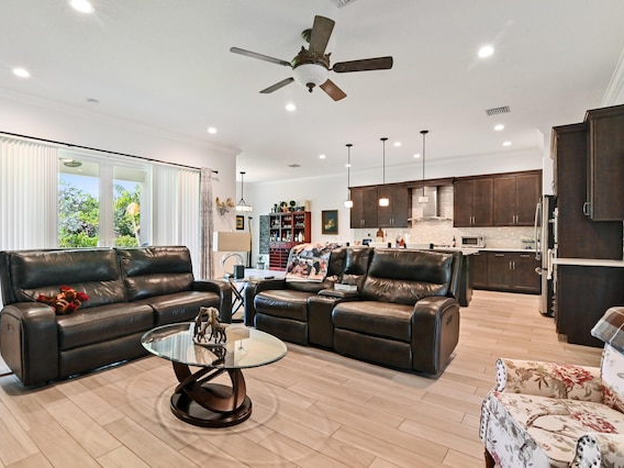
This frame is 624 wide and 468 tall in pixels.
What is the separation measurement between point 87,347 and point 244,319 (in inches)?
68.8

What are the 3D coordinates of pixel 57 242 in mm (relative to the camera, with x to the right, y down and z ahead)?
(-3426, 110, 4570)

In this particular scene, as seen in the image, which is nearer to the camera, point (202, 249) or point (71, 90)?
point (71, 90)

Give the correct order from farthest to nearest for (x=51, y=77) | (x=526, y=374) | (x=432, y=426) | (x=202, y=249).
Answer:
(x=202, y=249) → (x=51, y=77) → (x=432, y=426) → (x=526, y=374)

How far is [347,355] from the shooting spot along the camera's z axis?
10.8 ft

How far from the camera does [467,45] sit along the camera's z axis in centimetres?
306

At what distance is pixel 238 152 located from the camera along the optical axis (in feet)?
22.9

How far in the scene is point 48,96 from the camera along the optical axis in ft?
14.0

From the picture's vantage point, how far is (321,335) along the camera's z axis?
345 cm

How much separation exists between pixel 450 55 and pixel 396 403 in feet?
10.1

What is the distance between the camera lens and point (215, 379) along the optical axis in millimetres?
2718

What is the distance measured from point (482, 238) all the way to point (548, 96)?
385cm

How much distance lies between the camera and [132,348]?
312 centimetres

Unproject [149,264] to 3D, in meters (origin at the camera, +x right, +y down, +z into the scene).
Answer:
(-1.92, 0.36, 4.02)

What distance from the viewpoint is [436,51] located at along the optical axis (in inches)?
124

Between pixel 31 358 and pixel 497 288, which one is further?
pixel 497 288

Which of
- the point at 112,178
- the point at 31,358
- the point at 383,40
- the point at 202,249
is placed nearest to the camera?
the point at 31,358

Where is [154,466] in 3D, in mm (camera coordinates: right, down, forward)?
(-807, 1188, 1738)

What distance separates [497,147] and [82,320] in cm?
719

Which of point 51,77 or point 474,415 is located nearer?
point 474,415

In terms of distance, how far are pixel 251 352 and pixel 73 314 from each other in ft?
5.96

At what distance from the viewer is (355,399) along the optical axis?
2478mm

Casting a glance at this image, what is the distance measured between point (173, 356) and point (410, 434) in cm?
153
